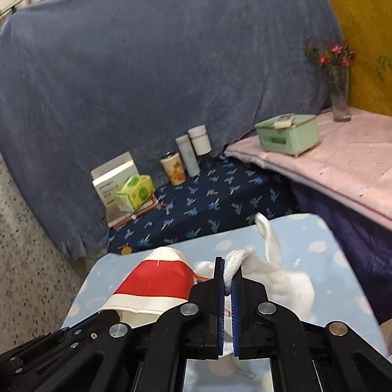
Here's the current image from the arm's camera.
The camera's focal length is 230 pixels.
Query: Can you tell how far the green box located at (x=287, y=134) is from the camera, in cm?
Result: Approx. 65.5 cm
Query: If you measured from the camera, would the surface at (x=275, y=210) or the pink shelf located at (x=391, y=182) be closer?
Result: The pink shelf located at (x=391, y=182)
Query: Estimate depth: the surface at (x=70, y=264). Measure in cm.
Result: Approx. 92.3 cm
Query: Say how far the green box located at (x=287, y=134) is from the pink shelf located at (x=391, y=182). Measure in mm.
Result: Approx. 354 mm
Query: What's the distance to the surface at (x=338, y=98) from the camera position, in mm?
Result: Approx. 870 mm
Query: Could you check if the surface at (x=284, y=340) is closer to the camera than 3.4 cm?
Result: Nope
